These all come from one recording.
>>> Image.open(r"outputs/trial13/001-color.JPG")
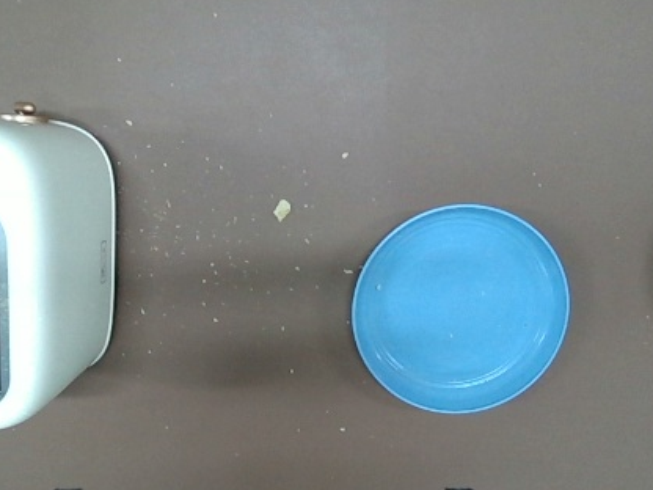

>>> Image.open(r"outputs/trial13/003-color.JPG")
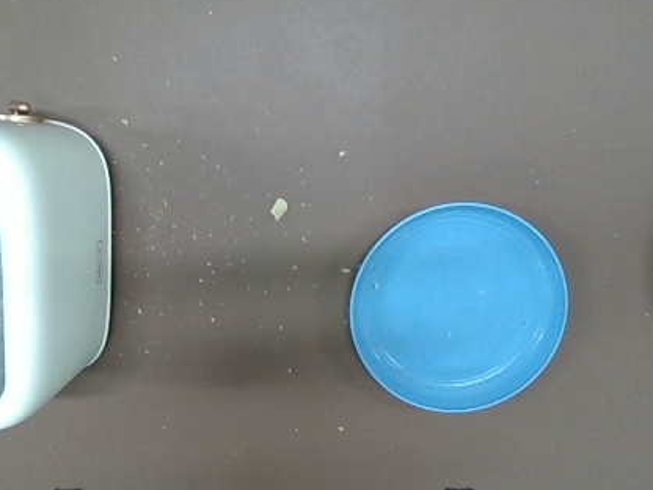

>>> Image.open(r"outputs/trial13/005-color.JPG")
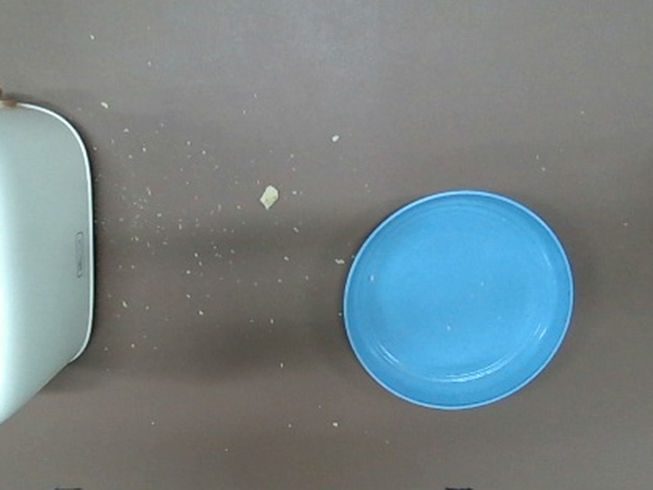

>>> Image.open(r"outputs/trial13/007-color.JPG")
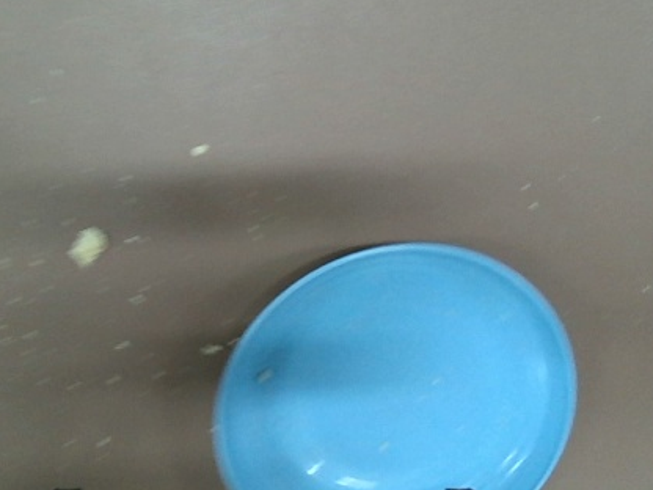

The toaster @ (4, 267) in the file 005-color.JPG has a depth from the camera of 0.381 m.
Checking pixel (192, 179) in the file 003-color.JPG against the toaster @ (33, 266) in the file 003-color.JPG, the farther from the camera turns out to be pixel (192, 179) in the file 003-color.JPG.
